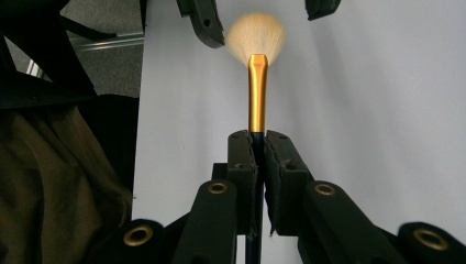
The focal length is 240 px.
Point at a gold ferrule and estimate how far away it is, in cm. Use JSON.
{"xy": [257, 64], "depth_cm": 8.8}
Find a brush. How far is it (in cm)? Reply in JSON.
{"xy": [254, 40], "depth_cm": 9.0}
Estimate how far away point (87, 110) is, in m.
0.344
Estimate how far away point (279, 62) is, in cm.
24.7
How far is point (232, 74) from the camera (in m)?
0.245
